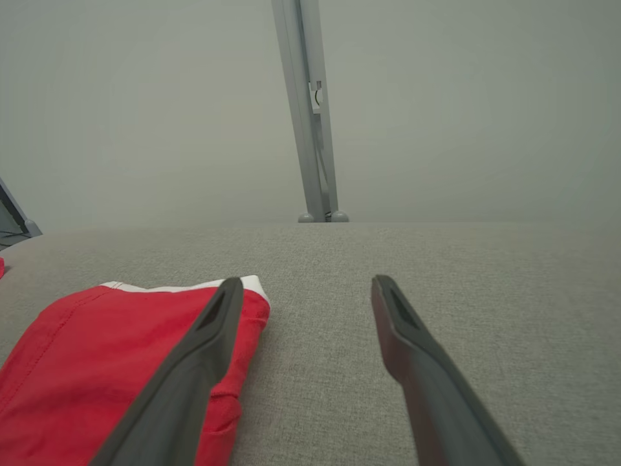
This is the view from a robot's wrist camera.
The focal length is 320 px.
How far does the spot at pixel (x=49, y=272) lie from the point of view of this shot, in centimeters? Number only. 39.6
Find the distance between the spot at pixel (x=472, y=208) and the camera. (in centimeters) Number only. 63.7
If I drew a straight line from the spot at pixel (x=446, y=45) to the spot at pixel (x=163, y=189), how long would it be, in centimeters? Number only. 67.7
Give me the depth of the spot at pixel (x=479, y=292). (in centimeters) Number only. 26.0
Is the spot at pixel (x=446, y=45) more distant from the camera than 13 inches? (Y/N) Y
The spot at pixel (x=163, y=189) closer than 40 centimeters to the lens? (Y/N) N
